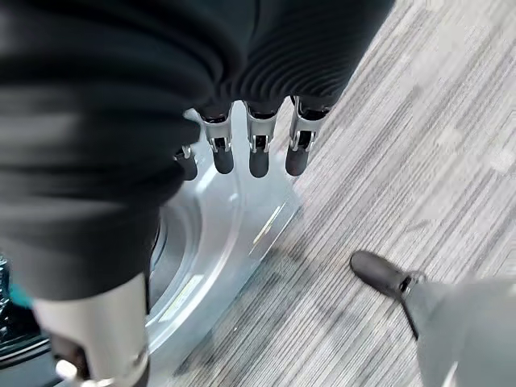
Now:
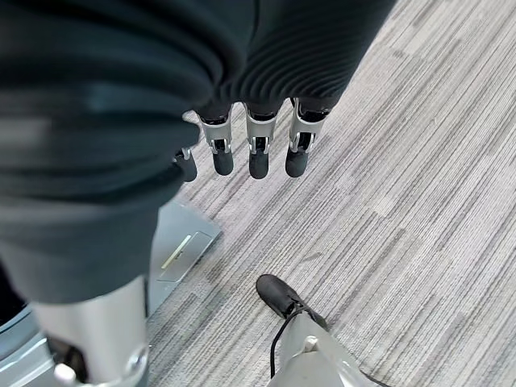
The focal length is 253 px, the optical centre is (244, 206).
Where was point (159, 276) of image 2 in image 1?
[241, 255]
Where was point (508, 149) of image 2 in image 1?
out of view
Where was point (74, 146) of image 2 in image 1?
on the gripper
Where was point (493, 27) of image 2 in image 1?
out of view
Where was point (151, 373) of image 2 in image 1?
[240, 358]
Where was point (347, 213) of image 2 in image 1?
[455, 172]
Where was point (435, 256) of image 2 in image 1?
out of view
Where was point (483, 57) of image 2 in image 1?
out of view
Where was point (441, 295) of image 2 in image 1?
out of view
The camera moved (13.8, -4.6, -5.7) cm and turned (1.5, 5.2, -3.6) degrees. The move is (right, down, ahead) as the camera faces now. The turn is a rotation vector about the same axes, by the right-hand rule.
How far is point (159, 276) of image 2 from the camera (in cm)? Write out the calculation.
Same point in image 1: (241, 255)
Lens distortion: small
Without the rotation = (241, 255) rotated by (-1.5, -5.2, 3.6) degrees = (215, 261)
Shift in x = 215 − 159 = 56 px
Pixels from centre = 215 − 244 = -29 px
Depth = (focal length × move right − pixels from centre × move ahead) ÷ shift = (253 × 13.8 − (-29) × (-5.7)) ÷ 56 = (3491.4 − 165.3) ÷ 56 = 3326.1 ÷ 56 = 59.4 cm
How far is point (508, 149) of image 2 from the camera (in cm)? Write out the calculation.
Same point in image 1: out of view, so can't triangulate
Depth ≈ 58.2 cm
